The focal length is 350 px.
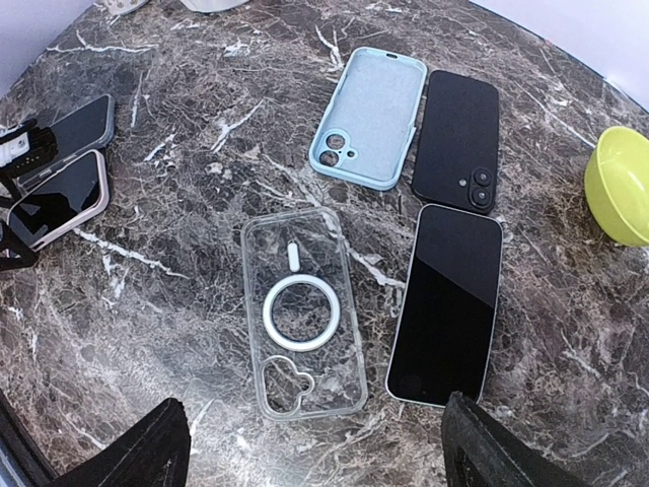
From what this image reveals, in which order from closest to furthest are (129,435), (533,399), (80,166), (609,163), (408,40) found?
(129,435) → (533,399) → (609,163) → (80,166) → (408,40)

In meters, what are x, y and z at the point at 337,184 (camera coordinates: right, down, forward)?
(0.018, -0.048, 0.277)

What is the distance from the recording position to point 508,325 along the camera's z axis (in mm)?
230

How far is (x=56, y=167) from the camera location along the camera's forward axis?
305mm

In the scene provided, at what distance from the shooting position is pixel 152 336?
25.1cm

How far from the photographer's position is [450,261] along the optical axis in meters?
0.243

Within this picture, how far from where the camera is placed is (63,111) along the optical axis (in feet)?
1.138

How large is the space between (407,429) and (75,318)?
294 mm

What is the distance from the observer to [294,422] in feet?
0.734

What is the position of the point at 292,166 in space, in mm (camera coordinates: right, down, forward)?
(-19, -65, 285)

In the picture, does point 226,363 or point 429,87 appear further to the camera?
point 429,87

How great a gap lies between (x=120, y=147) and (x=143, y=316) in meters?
0.179

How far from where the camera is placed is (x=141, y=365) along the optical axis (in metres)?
0.244

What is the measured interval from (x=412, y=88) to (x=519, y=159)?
11.9 cm

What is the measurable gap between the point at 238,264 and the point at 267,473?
0.160 metres

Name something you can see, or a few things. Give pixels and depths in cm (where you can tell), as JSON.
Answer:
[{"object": "blue case", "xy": [370, 117], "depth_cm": 28.8}, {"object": "empty clear case", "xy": [302, 312]}, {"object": "bare phone", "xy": [446, 304], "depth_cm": 23.3}, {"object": "black phone", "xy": [458, 137], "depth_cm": 27.3}]

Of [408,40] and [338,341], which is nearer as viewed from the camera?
[338,341]

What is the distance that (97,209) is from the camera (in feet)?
0.922
